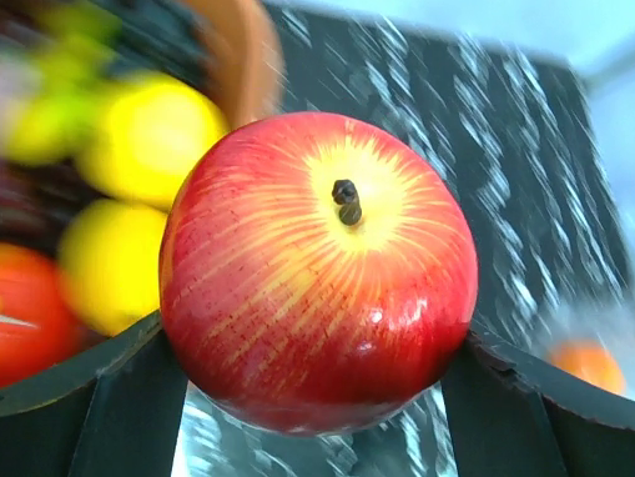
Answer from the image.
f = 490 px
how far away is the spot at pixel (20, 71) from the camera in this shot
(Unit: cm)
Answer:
26.0 cm
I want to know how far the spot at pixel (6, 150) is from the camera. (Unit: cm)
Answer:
26.4 cm
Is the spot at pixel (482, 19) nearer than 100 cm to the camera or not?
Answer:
yes
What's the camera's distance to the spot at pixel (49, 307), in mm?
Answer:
235 mm
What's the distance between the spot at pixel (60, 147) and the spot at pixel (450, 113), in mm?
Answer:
469 mm
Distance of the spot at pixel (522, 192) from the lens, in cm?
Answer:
63.9 cm
